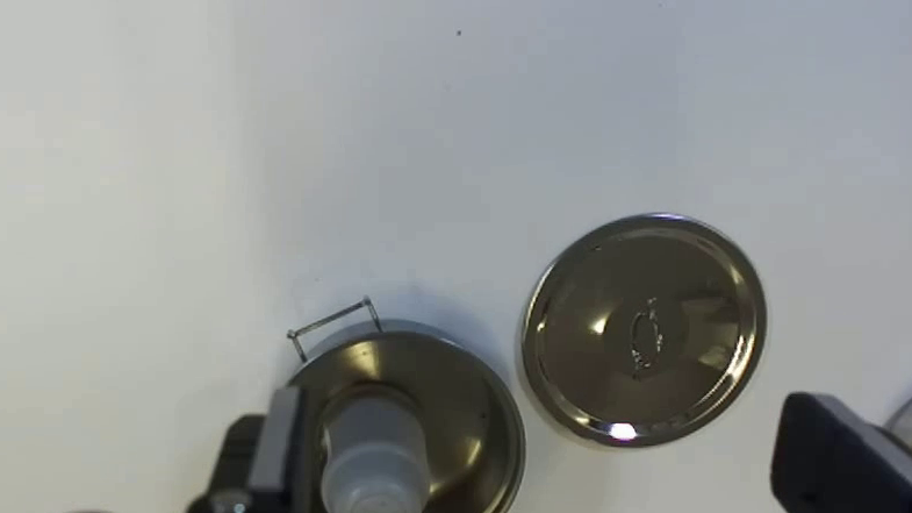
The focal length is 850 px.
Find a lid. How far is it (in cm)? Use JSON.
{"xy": [644, 322], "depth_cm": 34.3}
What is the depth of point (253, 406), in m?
0.351
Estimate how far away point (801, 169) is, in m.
0.329
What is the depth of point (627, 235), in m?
0.332
